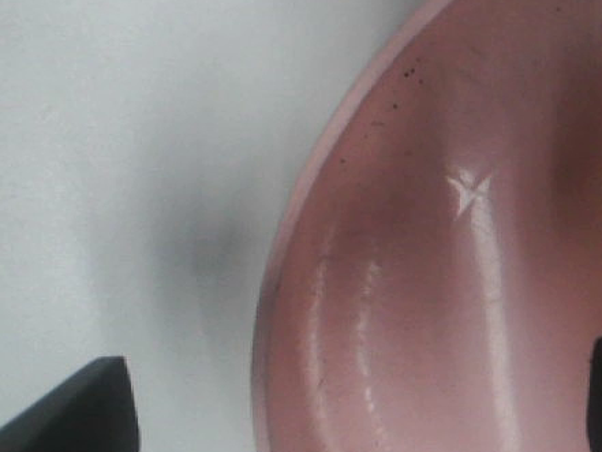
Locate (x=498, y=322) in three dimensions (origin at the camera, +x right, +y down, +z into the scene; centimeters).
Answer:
(4.7, 2.3, 15.9)

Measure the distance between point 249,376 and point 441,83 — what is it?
0.271 ft

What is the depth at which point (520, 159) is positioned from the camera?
0.150 m

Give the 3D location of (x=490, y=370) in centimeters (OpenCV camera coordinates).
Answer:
(4.5, 3.5, 16.2)

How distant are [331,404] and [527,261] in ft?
0.186

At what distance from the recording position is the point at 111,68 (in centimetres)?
15.2

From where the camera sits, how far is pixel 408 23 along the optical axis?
0.475ft

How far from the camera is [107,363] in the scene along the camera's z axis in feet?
0.363

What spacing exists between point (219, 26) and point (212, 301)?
63 millimetres

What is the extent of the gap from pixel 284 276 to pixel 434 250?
3.5cm

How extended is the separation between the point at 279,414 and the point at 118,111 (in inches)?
3.02

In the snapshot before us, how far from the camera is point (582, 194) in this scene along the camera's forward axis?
0.502ft

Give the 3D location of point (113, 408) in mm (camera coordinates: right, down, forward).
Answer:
(-28, 28, 107)

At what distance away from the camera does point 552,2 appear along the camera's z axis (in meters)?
0.142

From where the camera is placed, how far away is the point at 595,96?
148 millimetres

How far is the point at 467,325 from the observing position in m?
0.159

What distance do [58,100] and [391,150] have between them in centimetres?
7.3

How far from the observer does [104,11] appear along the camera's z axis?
5.88 inches
